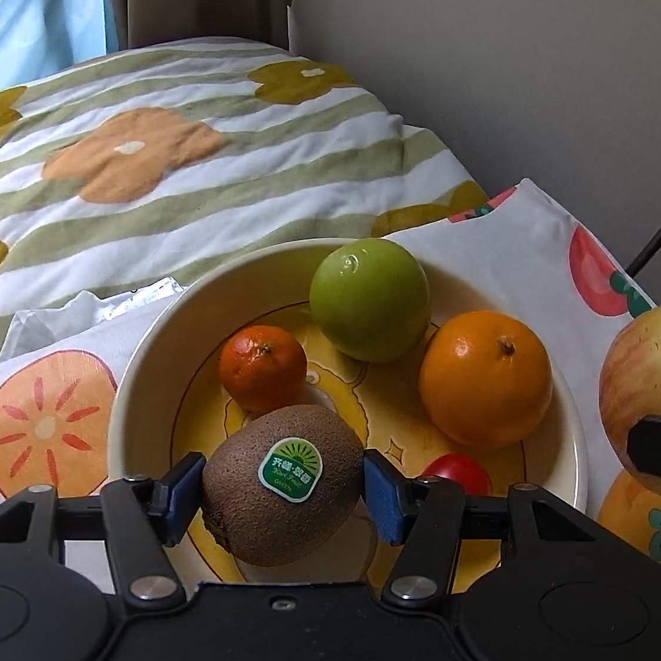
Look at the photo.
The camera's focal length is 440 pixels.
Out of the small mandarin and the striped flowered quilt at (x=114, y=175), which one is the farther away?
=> The striped flowered quilt
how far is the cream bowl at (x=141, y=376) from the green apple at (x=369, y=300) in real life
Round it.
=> 10 centimeters
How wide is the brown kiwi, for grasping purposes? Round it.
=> 6 centimeters
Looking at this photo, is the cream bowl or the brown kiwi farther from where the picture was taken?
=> The cream bowl
